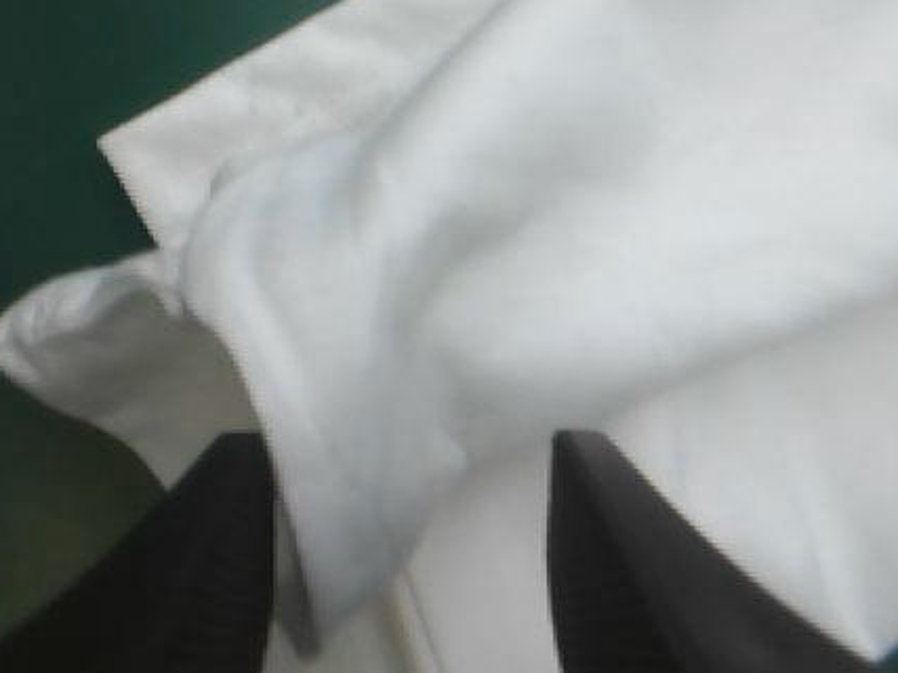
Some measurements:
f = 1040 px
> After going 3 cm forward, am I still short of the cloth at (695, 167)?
Yes.
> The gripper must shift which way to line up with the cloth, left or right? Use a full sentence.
To line up with the cloth, the gripper must shift right.
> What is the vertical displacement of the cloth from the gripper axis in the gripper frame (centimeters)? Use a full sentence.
The gripper's vertical error to the cloth, expressed in its own frame, is 1.5 cm up.
